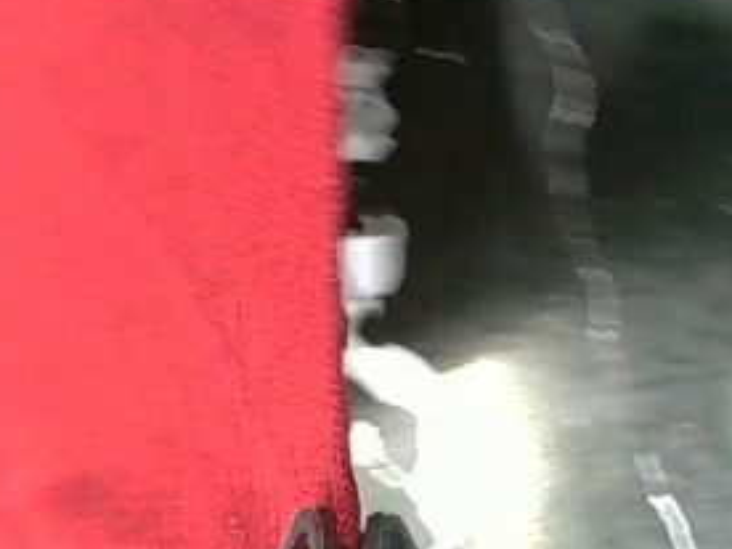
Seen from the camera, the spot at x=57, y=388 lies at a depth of 26.5 cm.
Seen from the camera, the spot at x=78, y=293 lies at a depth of 25.6 cm.
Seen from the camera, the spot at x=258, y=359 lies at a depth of 24.1 cm.
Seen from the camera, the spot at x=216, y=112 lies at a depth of 23.2 cm.
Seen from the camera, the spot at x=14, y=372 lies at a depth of 26.8 cm.
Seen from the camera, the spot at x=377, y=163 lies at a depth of 22.7 cm.
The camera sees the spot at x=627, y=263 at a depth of 21.0 cm.
